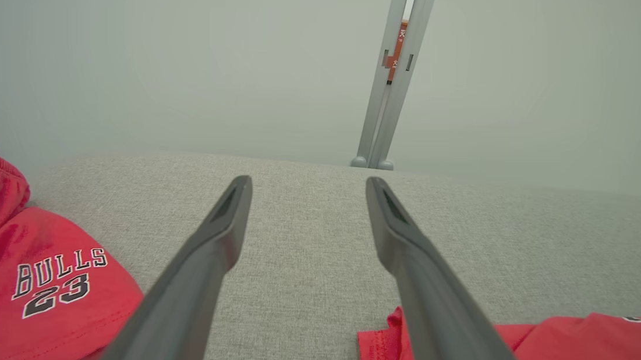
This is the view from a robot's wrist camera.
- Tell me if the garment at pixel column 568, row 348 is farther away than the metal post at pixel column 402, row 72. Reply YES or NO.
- NO
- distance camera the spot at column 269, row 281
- The spot at column 269, row 281 sits about 22.8 centimeters away.
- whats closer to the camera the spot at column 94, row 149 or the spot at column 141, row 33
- Should be the spot at column 141, row 33.
